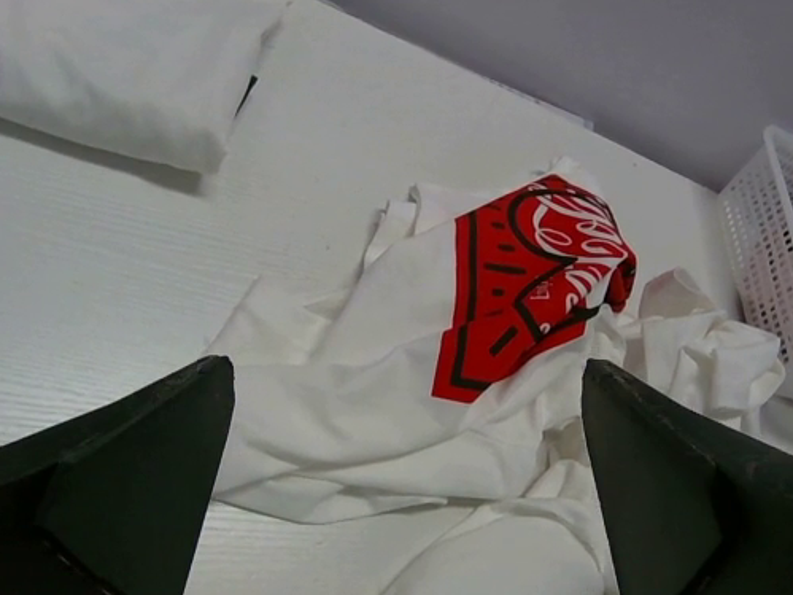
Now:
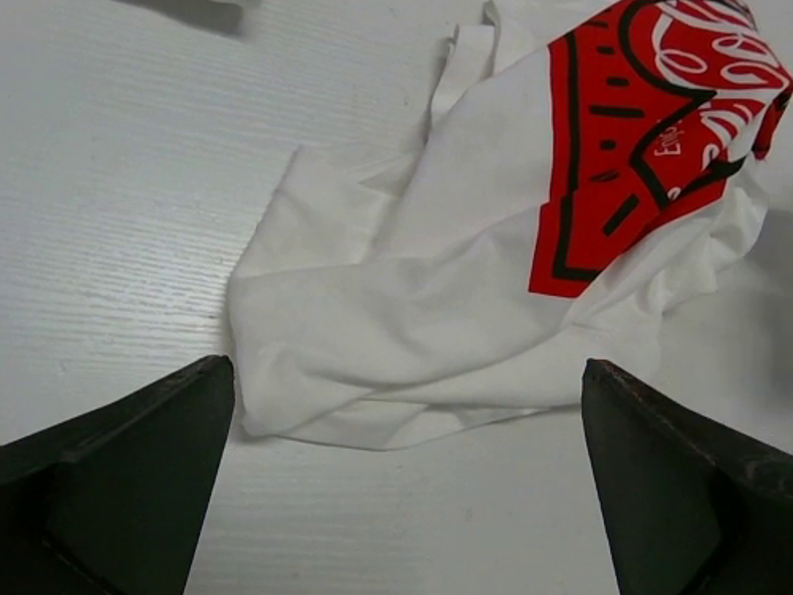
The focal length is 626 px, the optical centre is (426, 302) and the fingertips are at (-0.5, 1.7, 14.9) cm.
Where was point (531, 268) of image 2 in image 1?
[434, 377]
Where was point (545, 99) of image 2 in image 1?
[451, 256]
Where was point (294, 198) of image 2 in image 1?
[252, 313]
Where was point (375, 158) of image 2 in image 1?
[318, 289]
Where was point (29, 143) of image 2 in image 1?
[20, 269]
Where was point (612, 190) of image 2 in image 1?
[498, 322]
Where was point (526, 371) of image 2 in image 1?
[429, 465]
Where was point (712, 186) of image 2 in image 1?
[575, 326]
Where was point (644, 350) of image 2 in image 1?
[526, 462]
